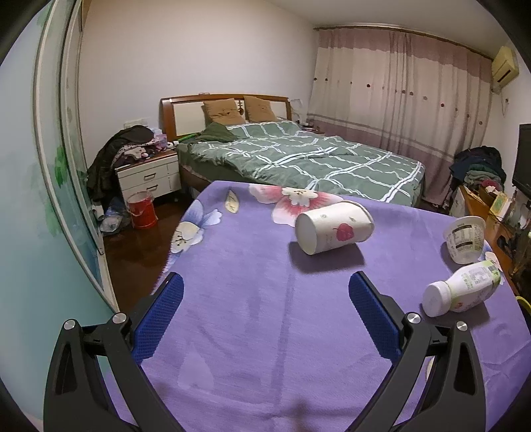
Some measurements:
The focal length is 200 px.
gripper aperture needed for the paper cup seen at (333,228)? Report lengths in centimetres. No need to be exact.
5 cm.

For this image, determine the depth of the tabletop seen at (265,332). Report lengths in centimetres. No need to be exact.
16 cm.

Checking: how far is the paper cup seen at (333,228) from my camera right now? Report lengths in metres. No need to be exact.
0.23 m.

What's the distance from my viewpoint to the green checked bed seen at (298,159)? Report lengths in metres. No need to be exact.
1.20 m.

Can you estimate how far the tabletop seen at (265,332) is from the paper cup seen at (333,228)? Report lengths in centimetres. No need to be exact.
14 cm.

